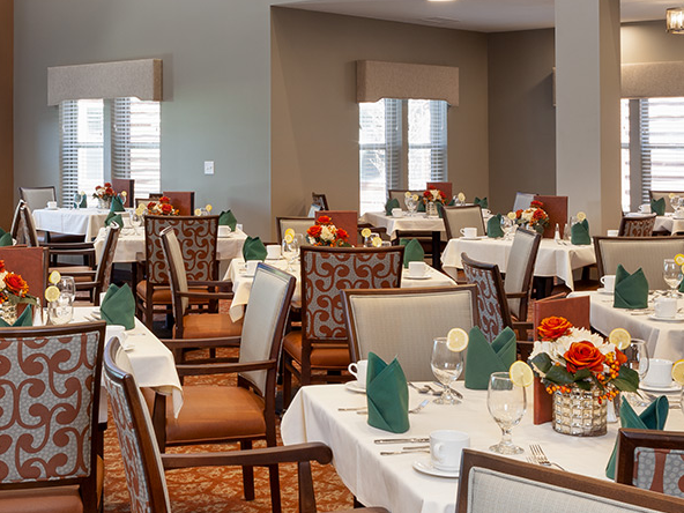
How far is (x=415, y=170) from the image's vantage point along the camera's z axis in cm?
1338

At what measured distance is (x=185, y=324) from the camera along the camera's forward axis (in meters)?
6.14

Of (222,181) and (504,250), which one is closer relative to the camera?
(504,250)

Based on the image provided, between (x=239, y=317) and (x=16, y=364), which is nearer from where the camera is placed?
(x=16, y=364)

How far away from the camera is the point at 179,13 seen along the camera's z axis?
11.3 metres

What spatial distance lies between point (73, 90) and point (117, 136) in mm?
718

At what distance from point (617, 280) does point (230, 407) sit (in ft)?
6.39

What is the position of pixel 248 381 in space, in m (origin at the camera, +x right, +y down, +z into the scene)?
(-0.38, 0.50, 4.39)

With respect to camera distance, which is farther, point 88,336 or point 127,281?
point 127,281

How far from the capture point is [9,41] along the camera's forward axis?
12873 millimetres

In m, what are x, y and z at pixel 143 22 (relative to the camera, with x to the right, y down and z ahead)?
(-2.13, -2.52, 11.65)

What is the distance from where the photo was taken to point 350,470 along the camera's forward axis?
9.59 ft

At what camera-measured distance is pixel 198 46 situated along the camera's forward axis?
11.3 meters

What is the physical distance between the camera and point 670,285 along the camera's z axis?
5.12 meters

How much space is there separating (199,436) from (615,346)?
1617 mm

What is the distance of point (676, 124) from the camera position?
13.2 meters

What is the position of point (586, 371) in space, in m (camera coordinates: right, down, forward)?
(0.59, 0.28, 2.79)

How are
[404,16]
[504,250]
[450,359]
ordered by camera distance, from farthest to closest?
[404,16] > [504,250] > [450,359]

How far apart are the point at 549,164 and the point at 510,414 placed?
11696mm

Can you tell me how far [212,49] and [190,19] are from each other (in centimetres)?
43

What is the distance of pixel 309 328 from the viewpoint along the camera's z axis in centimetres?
551

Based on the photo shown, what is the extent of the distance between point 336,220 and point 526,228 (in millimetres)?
1271

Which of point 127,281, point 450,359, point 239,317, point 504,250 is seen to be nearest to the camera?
point 450,359
